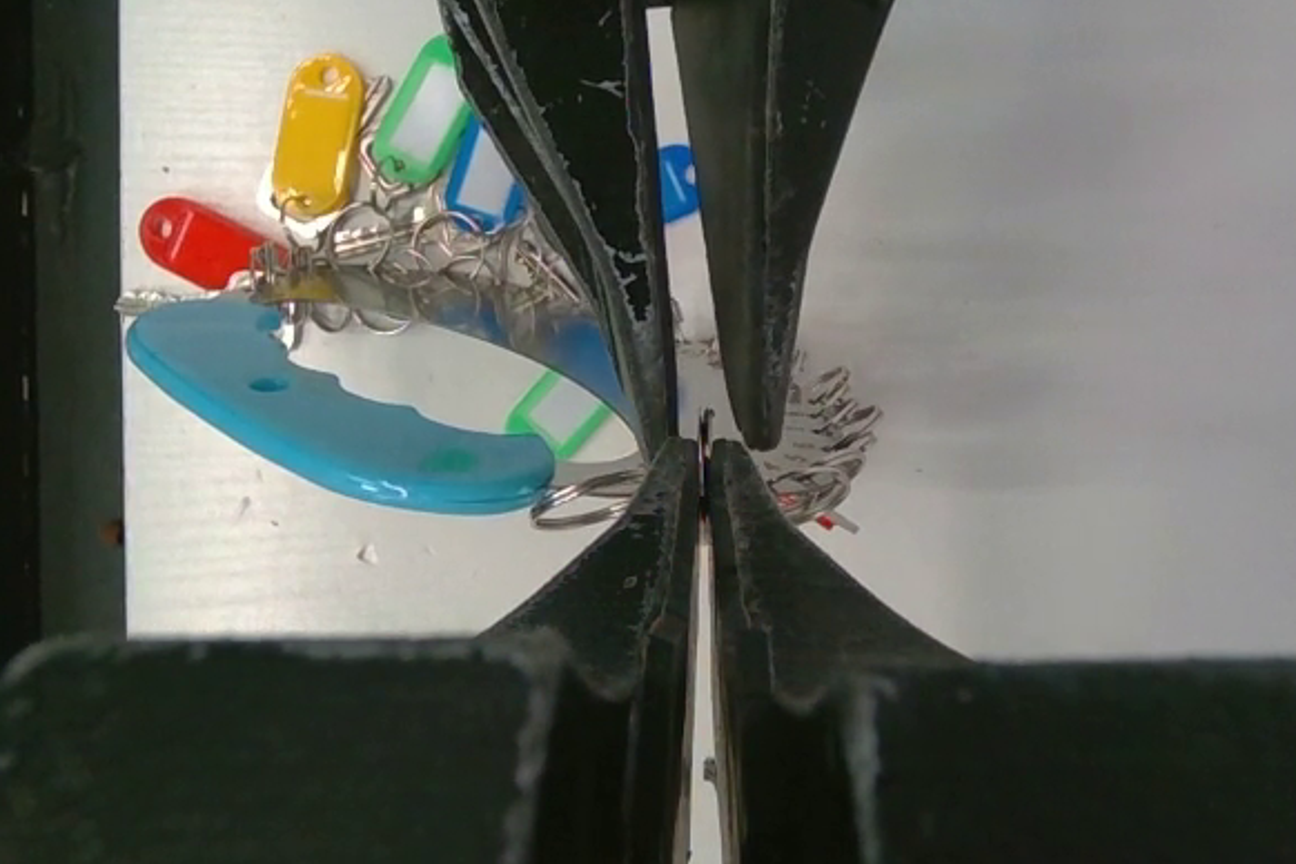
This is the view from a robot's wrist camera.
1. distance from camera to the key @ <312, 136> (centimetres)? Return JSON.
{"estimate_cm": 28.6}
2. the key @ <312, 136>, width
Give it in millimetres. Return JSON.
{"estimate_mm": 24}
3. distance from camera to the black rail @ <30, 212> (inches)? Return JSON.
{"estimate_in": 11.4}
